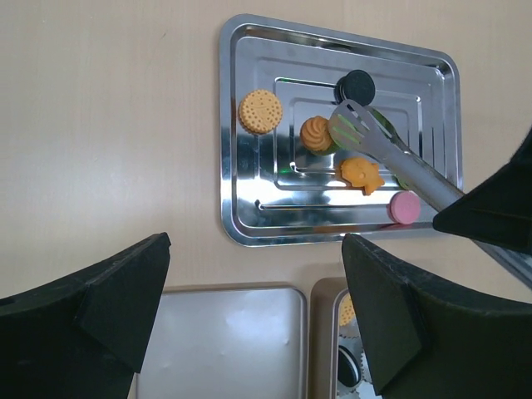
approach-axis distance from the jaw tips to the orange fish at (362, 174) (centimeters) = 19.7
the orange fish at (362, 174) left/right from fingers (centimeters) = right by 12.2
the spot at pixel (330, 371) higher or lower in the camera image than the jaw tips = lower
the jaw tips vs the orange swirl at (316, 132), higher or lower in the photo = lower
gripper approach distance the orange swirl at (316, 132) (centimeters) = 22.4
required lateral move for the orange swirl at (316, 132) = right
